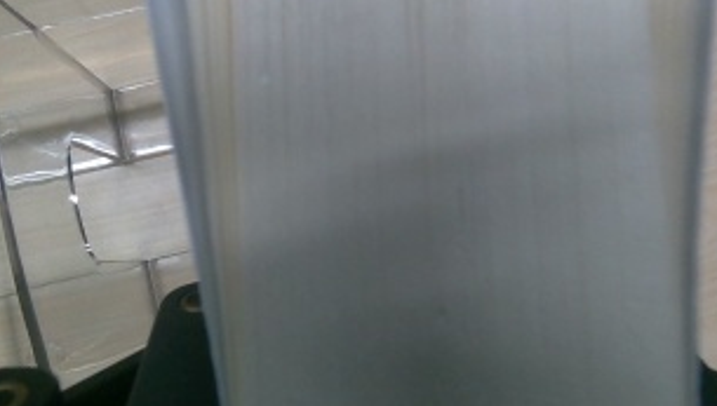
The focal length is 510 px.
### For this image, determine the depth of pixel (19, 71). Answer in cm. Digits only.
26.6

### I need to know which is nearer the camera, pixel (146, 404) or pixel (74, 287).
pixel (146, 404)

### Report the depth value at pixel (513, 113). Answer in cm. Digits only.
5.6

